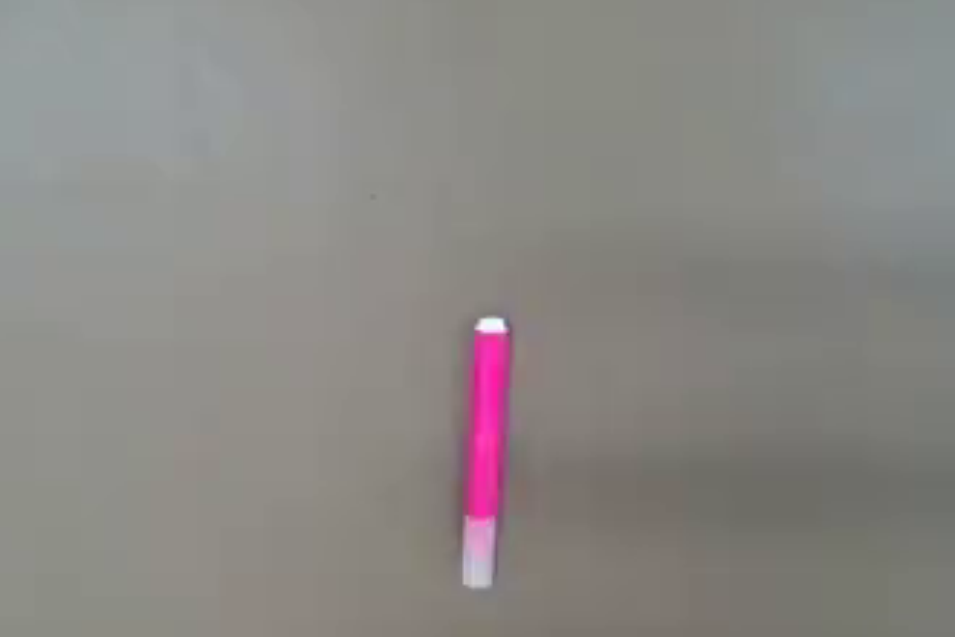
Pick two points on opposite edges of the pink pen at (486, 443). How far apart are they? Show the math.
Real size ≈ 13.5 cm
Opposite edges: (479, 589), (493, 317)
Size in pixels = √((493 − 479)² + (589 − 317)²) = 272 px
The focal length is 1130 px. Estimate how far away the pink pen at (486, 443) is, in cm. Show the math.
Depth = focal length × real size ÷ size in pixels = 1130 × 13.5 ÷ 272 = 56.1 cm
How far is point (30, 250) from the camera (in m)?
0.530
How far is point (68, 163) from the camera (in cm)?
52.0
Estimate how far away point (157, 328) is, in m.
0.538
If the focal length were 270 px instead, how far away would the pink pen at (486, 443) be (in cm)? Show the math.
Depth = focal length × real size ÷ size in pixels = 270 × 13.5 ÷ 272 = 13.4 cm
